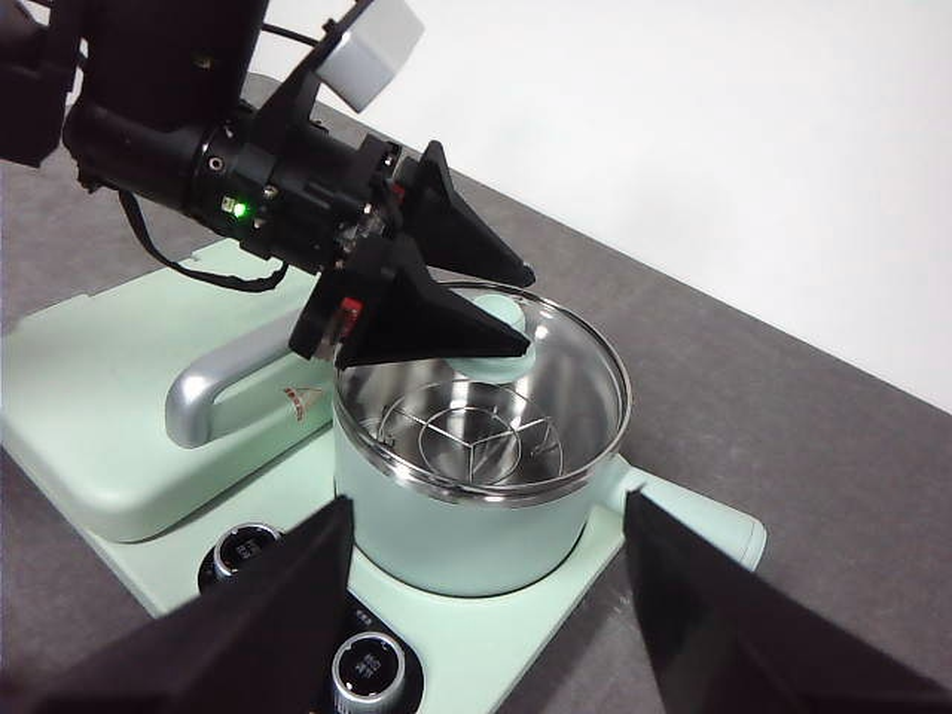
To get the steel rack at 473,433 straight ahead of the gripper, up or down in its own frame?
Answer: Down.
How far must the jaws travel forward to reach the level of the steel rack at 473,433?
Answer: About 10.3 inches.
